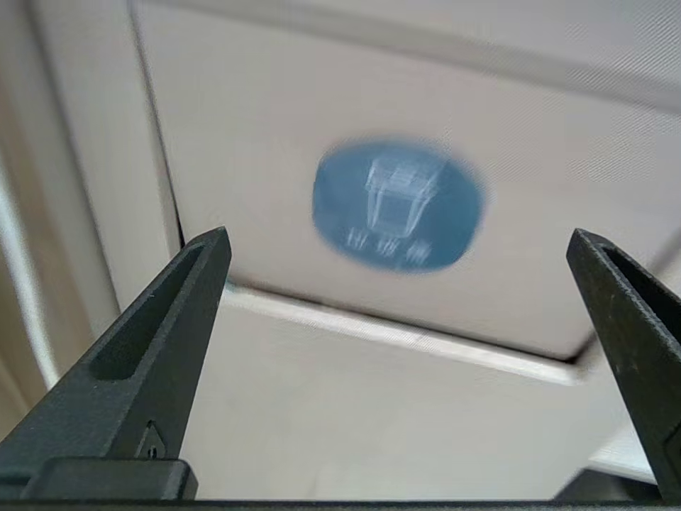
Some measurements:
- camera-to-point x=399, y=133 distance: 23.5 cm
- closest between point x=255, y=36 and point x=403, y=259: point x=255, y=36
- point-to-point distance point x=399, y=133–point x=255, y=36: 8.2 cm
